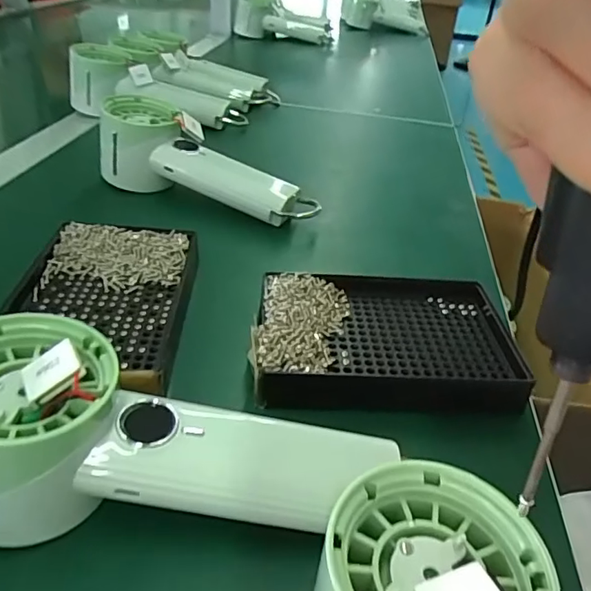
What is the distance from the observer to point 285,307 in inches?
11.42

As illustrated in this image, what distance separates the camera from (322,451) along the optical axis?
0.703ft

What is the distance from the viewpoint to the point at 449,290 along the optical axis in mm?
337

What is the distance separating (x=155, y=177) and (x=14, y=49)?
833mm

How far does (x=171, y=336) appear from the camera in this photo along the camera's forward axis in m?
0.28

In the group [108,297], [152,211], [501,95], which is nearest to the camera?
[501,95]

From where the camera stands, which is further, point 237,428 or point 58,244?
point 58,244

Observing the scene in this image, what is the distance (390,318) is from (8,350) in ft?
0.65

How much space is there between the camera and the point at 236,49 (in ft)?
3.17

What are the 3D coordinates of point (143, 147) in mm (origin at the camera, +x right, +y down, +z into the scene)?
(-121, -119, 425)

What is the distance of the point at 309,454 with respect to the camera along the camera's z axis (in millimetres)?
211

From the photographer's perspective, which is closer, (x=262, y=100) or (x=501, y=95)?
(x=501, y=95)

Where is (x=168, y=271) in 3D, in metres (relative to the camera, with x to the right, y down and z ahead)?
(-0.078, -0.015, 0.327)

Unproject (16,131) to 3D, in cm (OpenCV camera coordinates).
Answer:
(-65.8, -38.7, 125.3)

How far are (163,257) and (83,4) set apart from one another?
1.21 metres

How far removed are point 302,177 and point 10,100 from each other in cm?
93.6

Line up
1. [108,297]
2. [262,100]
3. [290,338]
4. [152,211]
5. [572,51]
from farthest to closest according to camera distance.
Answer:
1. [262,100]
2. [152,211]
3. [108,297]
4. [290,338]
5. [572,51]

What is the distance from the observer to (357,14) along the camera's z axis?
3.910 ft

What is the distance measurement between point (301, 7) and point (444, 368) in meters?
2.45

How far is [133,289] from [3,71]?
1.02m

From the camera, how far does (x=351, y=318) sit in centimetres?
31.0

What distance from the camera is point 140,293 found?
312mm

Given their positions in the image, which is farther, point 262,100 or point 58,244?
point 262,100
